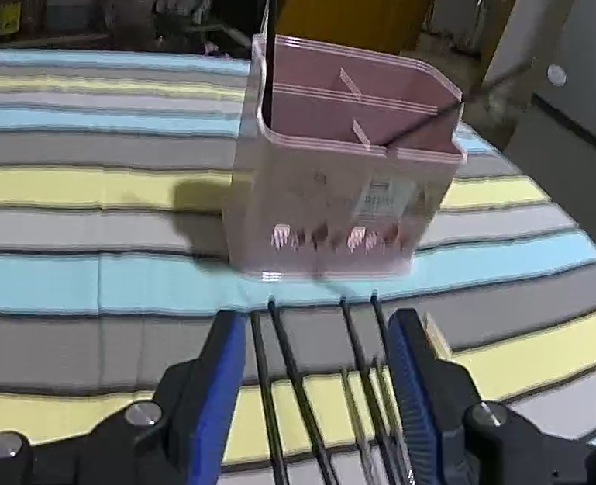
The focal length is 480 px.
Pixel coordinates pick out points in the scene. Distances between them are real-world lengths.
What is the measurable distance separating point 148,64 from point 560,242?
1.774ft

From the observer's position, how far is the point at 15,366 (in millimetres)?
229

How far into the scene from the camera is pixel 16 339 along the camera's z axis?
0.24 m

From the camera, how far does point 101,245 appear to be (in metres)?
0.31

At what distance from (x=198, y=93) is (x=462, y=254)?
1.112ft

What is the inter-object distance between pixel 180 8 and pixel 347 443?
1.65 meters

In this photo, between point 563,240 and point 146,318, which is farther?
point 563,240

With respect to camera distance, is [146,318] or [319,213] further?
[319,213]

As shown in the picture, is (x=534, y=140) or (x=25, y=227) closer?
(x=25, y=227)

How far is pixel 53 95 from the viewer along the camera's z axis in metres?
0.44

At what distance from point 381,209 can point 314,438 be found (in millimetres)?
155

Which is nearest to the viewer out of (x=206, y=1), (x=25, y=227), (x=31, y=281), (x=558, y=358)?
(x=31, y=281)

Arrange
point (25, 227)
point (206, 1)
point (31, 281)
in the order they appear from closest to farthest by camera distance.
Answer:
point (31, 281), point (25, 227), point (206, 1)

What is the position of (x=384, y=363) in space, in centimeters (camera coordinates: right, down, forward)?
(5.5, 7.9, 30.0)

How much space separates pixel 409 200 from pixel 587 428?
0.715 ft

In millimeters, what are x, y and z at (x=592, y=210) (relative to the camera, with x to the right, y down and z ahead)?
(818, -73, 1147)

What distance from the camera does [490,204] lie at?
0.47 meters

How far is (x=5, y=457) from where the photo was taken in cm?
6.6

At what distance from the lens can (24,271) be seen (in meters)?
0.28

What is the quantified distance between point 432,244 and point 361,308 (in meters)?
0.11

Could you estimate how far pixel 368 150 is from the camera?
282mm

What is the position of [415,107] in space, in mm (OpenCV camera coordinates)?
(84, -95, 323)

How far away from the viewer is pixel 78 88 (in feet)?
1.53
